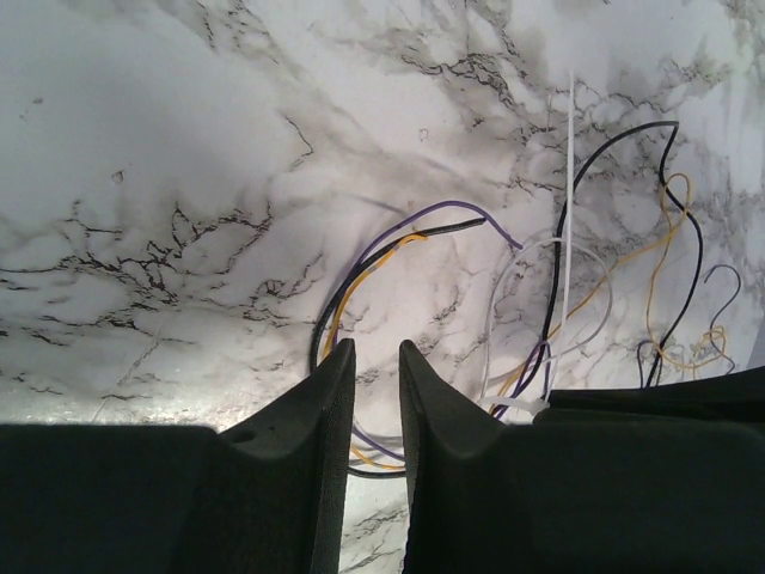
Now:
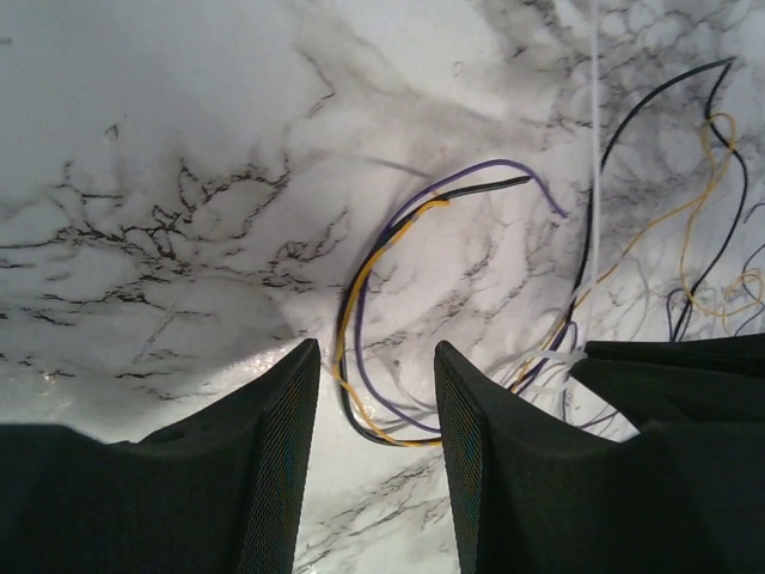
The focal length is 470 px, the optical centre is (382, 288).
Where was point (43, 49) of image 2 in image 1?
[68, 108]
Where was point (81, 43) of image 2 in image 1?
[99, 104]
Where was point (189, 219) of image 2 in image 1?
[179, 254]
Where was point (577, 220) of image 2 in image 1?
[541, 273]
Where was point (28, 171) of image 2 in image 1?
[42, 206]
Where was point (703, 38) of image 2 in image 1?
[645, 117]
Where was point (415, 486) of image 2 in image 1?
[388, 530]
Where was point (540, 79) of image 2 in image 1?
[499, 146]
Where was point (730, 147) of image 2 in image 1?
[685, 210]
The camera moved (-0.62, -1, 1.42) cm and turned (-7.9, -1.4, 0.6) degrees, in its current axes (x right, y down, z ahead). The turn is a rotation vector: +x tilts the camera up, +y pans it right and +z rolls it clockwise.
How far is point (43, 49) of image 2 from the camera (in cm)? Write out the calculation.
Match in image 1: (68, 108)
Lens distortion: small
Without the rotation = (68, 108) rotated by (7.9, 1.4, -0.6) degrees = (62, 36)
Parallax in x = 62 - 43 = 19 px
Pixels from centre = 62 - 382 = -320 px
Depth = (focal length * move right - pixels from centre * move ahead) / parallax = (470 * (-0.62) - (-320) * 1.42) / 19 = (-291.4 - (-454.4)) / 19 = 163 / 19 = 8.6 cm
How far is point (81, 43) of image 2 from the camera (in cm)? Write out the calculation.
Match in image 1: (99, 104)
Lens distortion: small
Without the rotation = (99, 104) rotated by (7.9, 1.4, -0.6) degrees = (94, 31)
Parallax in x = 94 - 81 = 13 px
Pixels from centre = 94 - 382 = -288 px
Depth = (focal length * move right - pixels from centre * move ahead) / parallax = (470 * (-0.62) - (-288) * 1.42) / 13 = (-291.4 - (-408.96)) / 13 = 117.56 / 13 = 9.0 cm
